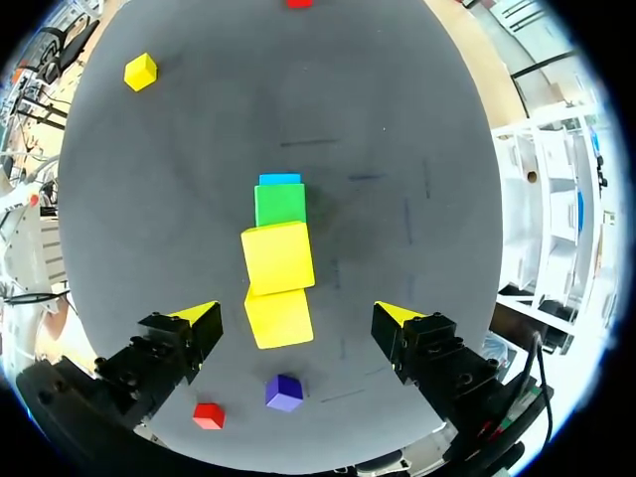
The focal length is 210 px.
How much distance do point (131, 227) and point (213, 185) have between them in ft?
0.340

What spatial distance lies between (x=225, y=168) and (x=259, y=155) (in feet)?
0.107

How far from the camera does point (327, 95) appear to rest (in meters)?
0.172

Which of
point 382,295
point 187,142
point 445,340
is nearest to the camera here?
point 445,340

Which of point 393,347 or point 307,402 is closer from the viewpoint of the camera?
point 393,347

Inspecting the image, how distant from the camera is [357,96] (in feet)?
0.576

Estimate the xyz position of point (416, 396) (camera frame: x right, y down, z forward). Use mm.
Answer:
(184, 271, 228)

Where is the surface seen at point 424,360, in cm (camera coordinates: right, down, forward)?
(4.1, 4.4, 5.4)

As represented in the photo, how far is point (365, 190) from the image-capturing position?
0.185m

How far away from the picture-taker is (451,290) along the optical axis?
0.210 m

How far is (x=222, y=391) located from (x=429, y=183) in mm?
341

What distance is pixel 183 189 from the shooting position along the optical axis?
0.166 metres

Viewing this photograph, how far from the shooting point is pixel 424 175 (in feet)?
0.627

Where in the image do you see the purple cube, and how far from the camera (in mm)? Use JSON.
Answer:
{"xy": [284, 393], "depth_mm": 168}

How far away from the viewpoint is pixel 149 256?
0.167 m

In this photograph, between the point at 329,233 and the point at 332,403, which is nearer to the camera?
the point at 329,233

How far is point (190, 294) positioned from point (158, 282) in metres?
0.038

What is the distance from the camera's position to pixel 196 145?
0.164 metres
